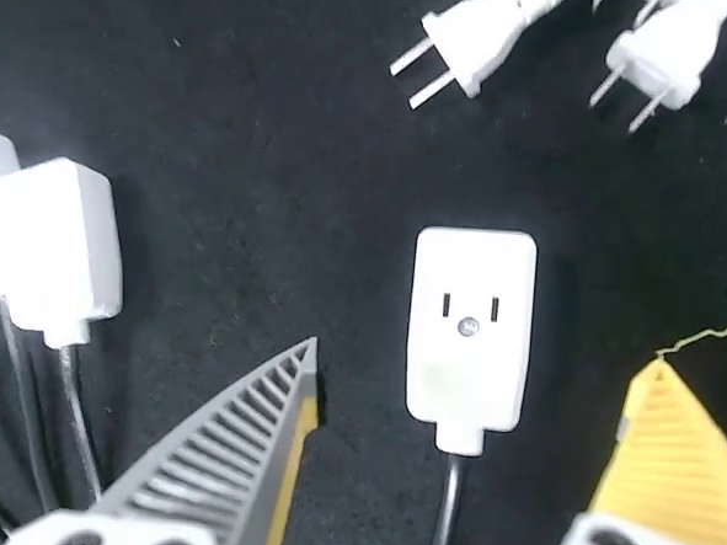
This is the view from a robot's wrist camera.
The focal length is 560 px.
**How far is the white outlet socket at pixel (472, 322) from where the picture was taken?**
14.4 cm

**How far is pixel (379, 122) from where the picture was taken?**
17.5 cm

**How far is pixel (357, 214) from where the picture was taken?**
17.3 cm

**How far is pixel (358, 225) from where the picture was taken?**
17.3 cm

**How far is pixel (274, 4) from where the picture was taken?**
18.7 cm

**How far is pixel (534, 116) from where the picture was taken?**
16.5 cm

